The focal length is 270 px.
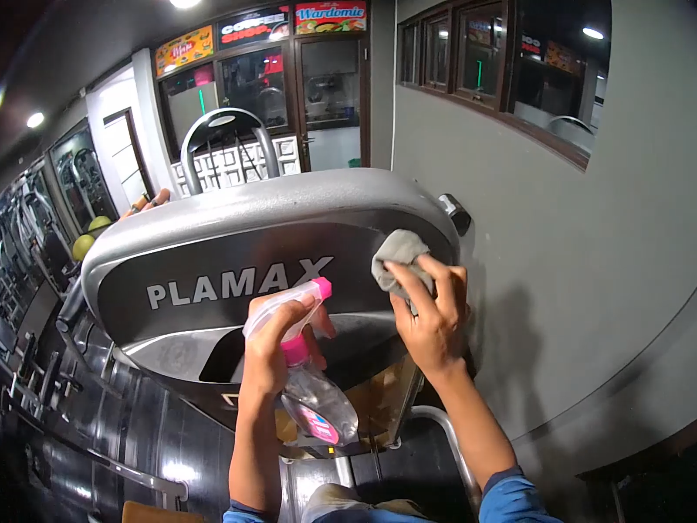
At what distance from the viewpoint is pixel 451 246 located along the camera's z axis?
329 mm

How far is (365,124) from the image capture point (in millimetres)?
2234

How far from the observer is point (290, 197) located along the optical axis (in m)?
0.262

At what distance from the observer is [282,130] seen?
2.878 m

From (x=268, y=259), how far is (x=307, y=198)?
8.5 cm

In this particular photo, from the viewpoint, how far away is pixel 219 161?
7.883 feet

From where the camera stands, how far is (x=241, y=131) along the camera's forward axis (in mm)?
1533

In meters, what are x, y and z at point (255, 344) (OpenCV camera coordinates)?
(-0.076, 0.065, 0.200)

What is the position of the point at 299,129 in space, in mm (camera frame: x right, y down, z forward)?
(-480, -1227, 2263)

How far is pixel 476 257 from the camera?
1058 millimetres

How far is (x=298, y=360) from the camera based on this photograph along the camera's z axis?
0.776 ft

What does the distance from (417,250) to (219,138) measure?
1687mm

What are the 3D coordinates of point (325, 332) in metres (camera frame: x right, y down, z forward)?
(-0.022, 0.066, 0.246)

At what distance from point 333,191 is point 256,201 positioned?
8.0 centimetres

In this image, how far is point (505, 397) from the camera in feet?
2.548
